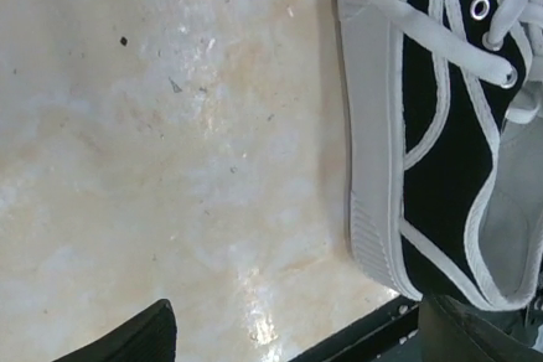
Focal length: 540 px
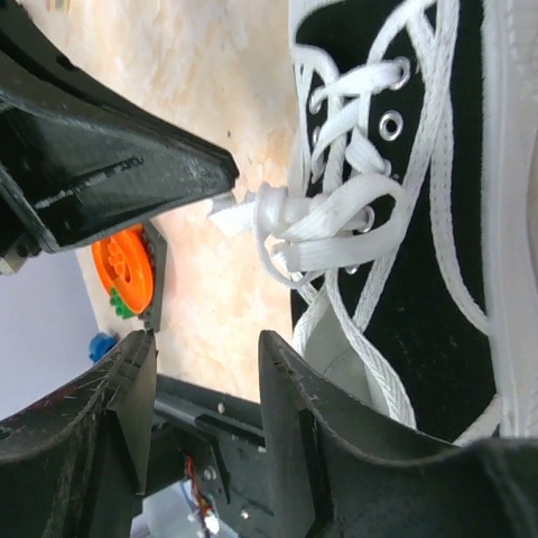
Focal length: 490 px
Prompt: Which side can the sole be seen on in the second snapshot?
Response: Right.

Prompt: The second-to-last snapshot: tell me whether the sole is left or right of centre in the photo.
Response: Right.

